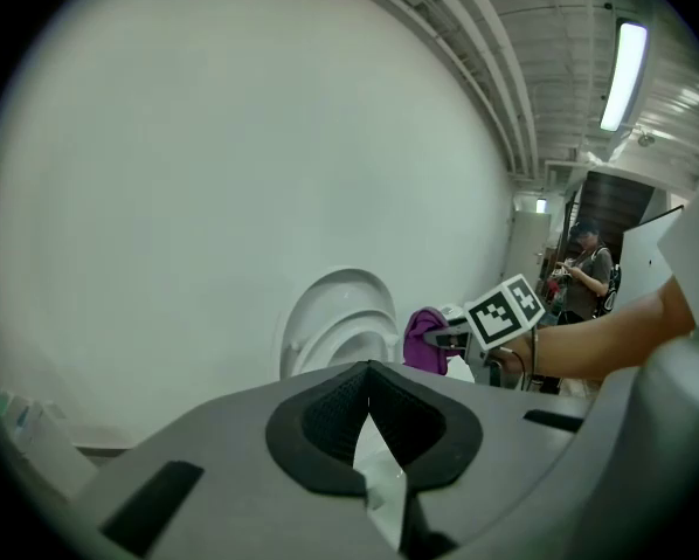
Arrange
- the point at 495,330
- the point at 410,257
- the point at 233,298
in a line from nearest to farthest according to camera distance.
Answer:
the point at 495,330
the point at 233,298
the point at 410,257

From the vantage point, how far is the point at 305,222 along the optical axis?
0.625 metres

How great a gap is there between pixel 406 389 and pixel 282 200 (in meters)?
0.631

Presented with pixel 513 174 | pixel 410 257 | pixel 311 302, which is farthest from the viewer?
pixel 513 174

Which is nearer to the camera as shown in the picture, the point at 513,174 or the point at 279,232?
the point at 279,232

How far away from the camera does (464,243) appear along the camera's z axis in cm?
148.2

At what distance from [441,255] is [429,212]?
1.326 ft

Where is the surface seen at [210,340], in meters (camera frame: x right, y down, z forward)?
(-0.506, 0.223, 0.545)

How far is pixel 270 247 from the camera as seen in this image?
58.3 cm

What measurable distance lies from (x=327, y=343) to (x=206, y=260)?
0.459 meters

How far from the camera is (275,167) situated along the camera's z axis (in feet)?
1.641

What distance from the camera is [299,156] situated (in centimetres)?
52.7

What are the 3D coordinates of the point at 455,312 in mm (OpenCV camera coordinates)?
(596, 191, 895)

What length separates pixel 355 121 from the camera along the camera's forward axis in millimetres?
578

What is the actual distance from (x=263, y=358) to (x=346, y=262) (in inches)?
21.70

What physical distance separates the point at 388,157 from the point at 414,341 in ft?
2.689

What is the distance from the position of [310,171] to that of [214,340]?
0.706 m

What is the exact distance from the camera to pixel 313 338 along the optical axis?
1.196ft

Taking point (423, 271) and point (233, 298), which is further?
point (423, 271)

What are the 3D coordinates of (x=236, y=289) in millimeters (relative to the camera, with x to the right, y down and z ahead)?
(-388, 34, 557)

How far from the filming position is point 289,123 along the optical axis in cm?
46.1

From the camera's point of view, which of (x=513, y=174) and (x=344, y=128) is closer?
(x=344, y=128)

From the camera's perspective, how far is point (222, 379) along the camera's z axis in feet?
1.966
